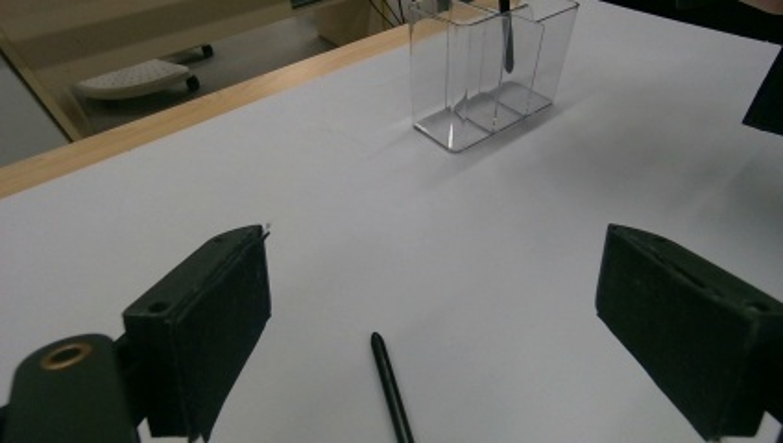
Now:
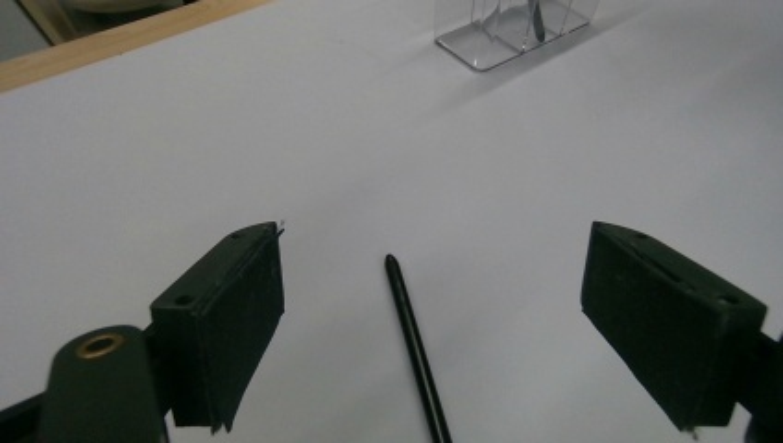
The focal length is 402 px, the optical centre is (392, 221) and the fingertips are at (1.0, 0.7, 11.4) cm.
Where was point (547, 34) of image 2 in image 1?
[514, 115]
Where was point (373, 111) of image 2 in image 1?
[358, 193]
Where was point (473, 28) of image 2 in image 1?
[447, 113]
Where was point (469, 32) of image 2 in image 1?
[444, 116]
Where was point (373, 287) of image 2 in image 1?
[358, 362]
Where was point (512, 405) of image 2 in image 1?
out of view
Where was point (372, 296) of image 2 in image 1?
[358, 373]
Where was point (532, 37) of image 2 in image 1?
[501, 118]
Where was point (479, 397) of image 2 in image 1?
out of view
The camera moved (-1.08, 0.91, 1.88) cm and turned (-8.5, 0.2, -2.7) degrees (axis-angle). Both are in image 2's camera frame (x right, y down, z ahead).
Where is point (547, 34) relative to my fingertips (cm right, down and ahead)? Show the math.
Same point in image 1: (514, 115)
Lens distortion: small
Corrected for the turn = (514, 115) rotated by (8.5, -0.2, 2.7) degrees = (525, 55)
Shift in x = 525 - 547 = -22 px
Pixels from centre = 525 - 392 = 133 px
Depth = (focal length · move right - pixels from centre · move ahead) / shift = (402 · (-1.08) - 133 · 1.88) / (-22) = (-434.16 - 250.04) / (-22) = -684.2 / (-22) = 31.1 cm
Right of the camera ≈ 12.1 cm
Down from the camera ≈ -14.6 cm
From the fingertips = (right, down, depth) - fingertips = (12.1, -14.6, 31.1) - (1.0, 0.7, 11.4) = (11.1, -15.3, 19.7) cm
Between the fingers? no
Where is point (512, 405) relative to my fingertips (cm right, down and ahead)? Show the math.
Same point in image 1: out of view, so can't triangulate
Estimated depth ≈ 16.2 cm
Right of the camera = (x - centre x) · depth / focal length = (512 - 392) · 16.2 / 402 = 4.8 cm
Down from the camera = (y - centre y) · depth / focal length = (405 - 221) · 16.2 / 402 = 7.4 cm
From the fingertips = (right, down, depth) - fingertips = (4.8, 7.4, 16.2) - (1.0, 0.7, 11.4) = (3.8, 6.7, 4.8) cm
Between the fingers? no
